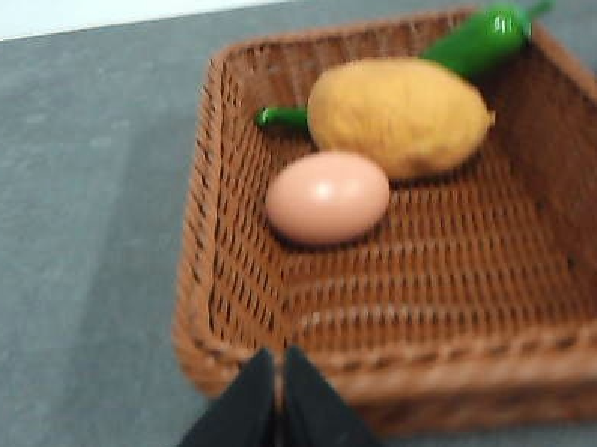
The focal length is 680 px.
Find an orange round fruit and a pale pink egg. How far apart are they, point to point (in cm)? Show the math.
Orange round fruit: pixel (399, 113), depth ≈ 33.3 cm
Pale pink egg: pixel (328, 199), depth ≈ 30.8 cm
Difference in the image plane ≈ 5.6 cm
Depth difference = 33.3 − 30.8 = 2.5 cm
Total distance = √(difference in the image plane² + depth difference²) = √(5.6² + 2.5²) = 6.1 cm
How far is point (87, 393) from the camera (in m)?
0.284
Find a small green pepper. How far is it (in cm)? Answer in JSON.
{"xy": [478, 39], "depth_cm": 38.3}
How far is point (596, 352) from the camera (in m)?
0.193
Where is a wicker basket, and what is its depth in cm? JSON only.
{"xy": [239, 295], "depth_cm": 26.8}
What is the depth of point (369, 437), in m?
0.089
